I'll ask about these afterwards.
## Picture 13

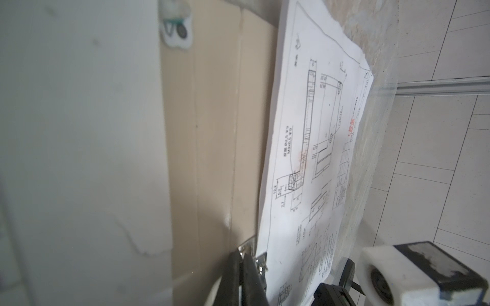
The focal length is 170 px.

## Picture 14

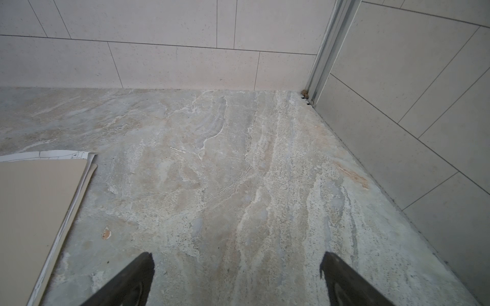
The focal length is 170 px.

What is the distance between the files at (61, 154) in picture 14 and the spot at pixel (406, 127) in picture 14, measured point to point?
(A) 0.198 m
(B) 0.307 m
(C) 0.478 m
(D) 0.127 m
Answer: C
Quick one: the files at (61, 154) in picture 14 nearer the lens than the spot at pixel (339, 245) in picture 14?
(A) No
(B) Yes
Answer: A
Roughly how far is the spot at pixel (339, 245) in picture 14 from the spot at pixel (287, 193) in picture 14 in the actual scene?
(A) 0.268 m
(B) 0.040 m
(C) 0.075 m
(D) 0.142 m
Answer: C
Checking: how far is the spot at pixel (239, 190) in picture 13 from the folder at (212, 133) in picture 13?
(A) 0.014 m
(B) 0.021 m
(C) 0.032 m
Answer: C
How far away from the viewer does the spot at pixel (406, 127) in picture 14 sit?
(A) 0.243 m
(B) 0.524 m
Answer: A
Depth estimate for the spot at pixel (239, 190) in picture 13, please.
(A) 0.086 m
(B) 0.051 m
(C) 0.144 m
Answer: A
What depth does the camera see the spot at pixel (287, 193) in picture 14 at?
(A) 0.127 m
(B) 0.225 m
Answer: B
